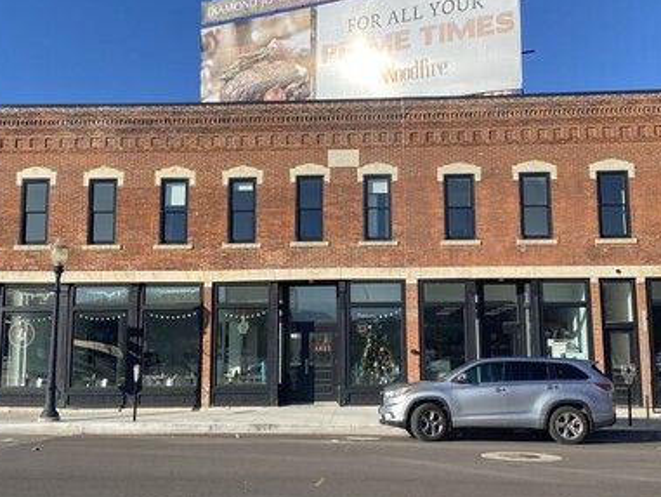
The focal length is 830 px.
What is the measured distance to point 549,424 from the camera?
16176mm

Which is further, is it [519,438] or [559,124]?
[559,124]

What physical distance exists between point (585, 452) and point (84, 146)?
642 inches

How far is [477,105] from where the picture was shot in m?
23.4

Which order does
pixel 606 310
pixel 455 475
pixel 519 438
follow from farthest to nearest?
pixel 606 310 → pixel 519 438 → pixel 455 475

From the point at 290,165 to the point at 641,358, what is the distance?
36.3ft

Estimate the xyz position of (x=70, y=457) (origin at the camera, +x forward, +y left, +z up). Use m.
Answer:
(13.76, 4.26, -3.42)

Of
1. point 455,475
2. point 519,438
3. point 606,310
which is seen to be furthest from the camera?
point 606,310

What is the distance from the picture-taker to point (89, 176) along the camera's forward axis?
23.9 meters

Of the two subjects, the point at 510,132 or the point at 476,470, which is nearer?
the point at 476,470

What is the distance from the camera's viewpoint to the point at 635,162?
23021mm

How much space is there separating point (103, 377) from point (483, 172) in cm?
1219

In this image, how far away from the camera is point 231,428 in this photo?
1893cm

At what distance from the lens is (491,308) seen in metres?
23.2

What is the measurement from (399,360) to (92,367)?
341 inches

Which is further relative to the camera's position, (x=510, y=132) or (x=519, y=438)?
(x=510, y=132)

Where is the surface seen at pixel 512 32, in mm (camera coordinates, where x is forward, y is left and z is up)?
(24737, -5498, 6522)

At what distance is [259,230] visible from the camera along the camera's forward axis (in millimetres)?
23608

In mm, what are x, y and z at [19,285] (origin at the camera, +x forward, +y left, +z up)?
(23876, 8868, -1054)

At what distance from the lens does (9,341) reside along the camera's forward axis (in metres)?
23.8

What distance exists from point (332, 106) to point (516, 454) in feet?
40.6

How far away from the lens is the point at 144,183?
78.3 ft

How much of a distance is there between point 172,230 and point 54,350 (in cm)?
512
